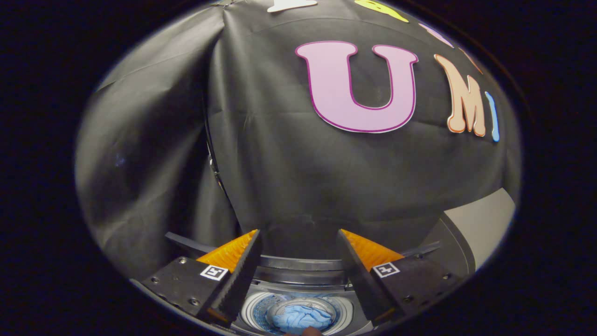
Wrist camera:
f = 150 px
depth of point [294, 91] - 11 inches
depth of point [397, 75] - 8 inches
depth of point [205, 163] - 15 inches
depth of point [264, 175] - 15 inches
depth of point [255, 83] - 11 inches
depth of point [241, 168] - 15 inches
